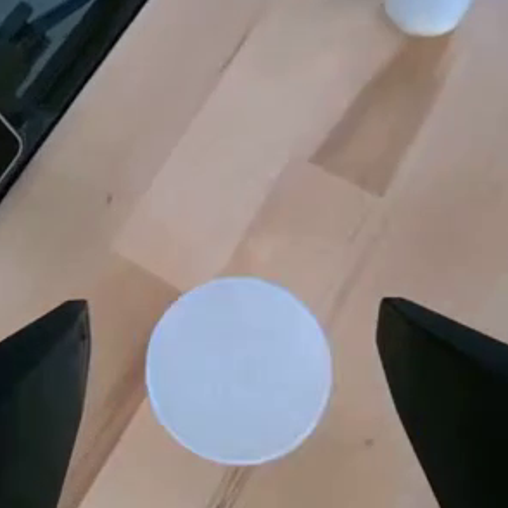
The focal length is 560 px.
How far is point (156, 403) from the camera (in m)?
0.134
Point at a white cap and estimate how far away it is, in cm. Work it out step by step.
Position in the image: (237, 351)
Edges: (239, 277), (239, 463)
Apparent span = 463 − 277 = 186 px
Actual span ≈ 4.4 cm
Depth = focal length × actual span ÷ apparent span = 560 × 4.4 ÷ 186 = 13.2 cm
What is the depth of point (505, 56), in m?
0.225
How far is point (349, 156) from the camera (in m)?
0.219
